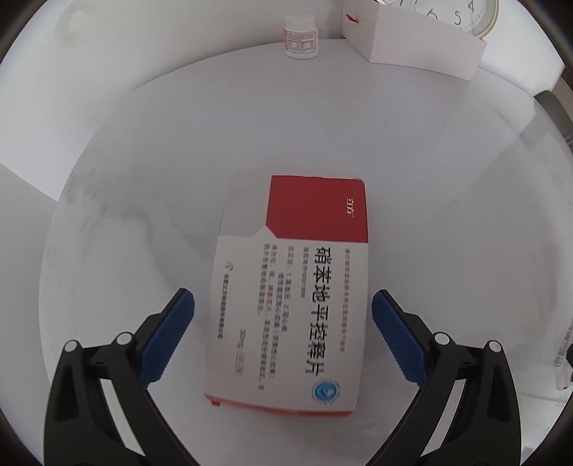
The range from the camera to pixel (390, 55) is 19 cm.
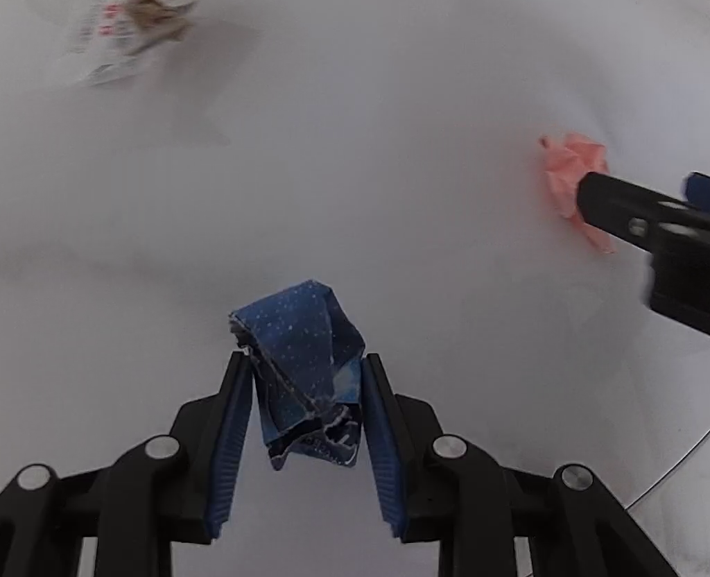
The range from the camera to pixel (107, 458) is 15 cm.
